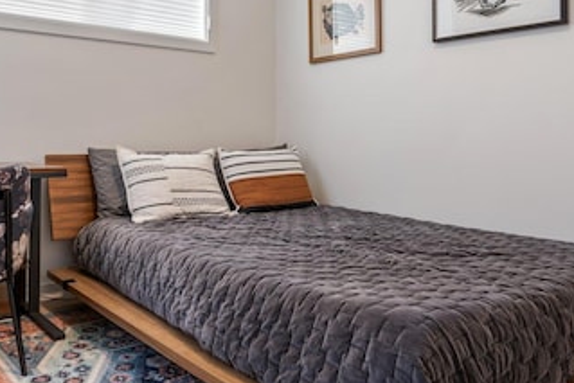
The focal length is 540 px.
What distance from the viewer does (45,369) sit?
2113mm

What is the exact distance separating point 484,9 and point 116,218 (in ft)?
6.94

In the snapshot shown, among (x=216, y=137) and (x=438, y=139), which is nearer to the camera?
(x=438, y=139)

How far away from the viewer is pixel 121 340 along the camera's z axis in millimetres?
2432

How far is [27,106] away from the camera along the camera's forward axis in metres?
2.71

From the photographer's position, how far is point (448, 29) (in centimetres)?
284

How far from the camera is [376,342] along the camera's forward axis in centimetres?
135

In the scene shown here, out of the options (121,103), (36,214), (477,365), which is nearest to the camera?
(477,365)

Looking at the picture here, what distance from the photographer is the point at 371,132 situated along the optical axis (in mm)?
3305

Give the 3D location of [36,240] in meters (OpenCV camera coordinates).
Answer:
(-1.23, 0.24, 2.58)

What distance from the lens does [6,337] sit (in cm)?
241

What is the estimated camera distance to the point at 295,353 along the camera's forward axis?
5.00ft

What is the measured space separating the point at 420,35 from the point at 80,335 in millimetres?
2310

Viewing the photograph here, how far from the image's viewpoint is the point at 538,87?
102 inches

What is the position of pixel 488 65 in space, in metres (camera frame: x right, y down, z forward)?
(0.97, -0.63, 2.74)

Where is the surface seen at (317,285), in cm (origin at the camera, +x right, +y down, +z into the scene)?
(8, 26, 164)

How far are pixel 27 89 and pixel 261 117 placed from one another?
1.66 metres

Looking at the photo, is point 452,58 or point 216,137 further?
point 216,137

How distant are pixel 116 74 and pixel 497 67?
2.05 m

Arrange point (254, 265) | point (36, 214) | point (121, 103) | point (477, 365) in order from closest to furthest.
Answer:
1. point (477, 365)
2. point (254, 265)
3. point (36, 214)
4. point (121, 103)

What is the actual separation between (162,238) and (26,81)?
123cm

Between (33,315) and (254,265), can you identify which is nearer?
(254,265)

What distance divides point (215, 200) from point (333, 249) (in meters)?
0.97
